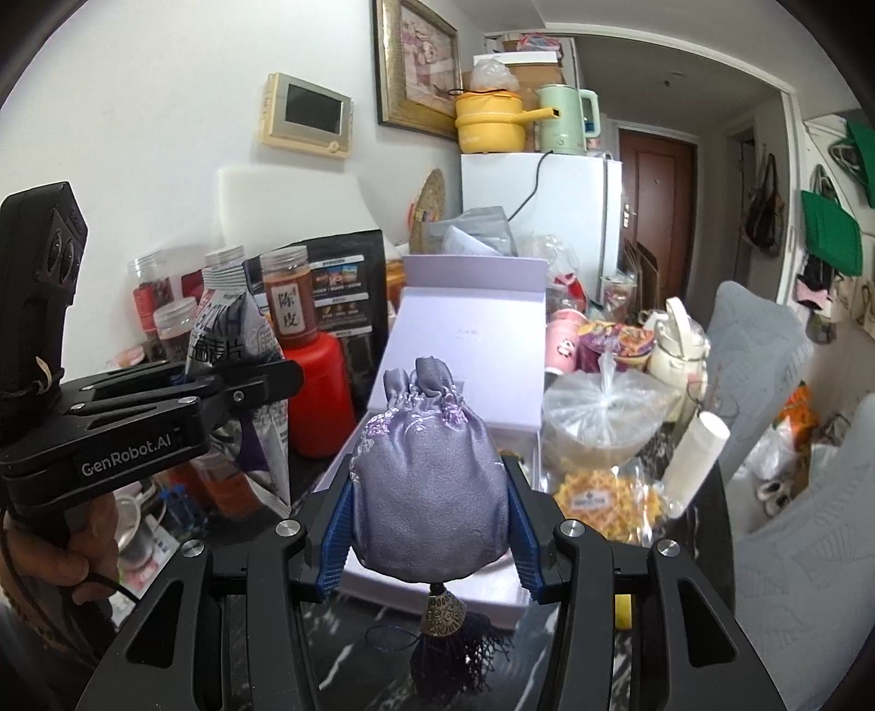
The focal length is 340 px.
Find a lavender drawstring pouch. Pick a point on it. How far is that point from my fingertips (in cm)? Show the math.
Where the fingertips would meet: at (433, 466), depth ≈ 12.9 cm
Lavender drawstring pouch: at (426, 470), depth ≈ 9.2 cm
Ahead = object depth − fingertip depth = 9.2 − 12.9 = -3.7 cm
Right of the fingertips ≈ -0.2 cm
Down from the fingertips ≈ -0.9 cm
Distance = √(ahead² + right² + down²) = √((-3.7)² + (-0.2)² + (-0.9)²) = 3.8 cm
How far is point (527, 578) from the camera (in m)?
0.071
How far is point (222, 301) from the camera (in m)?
0.120
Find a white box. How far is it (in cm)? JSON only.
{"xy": [469, 312], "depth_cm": 48.7}
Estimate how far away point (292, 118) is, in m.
0.437
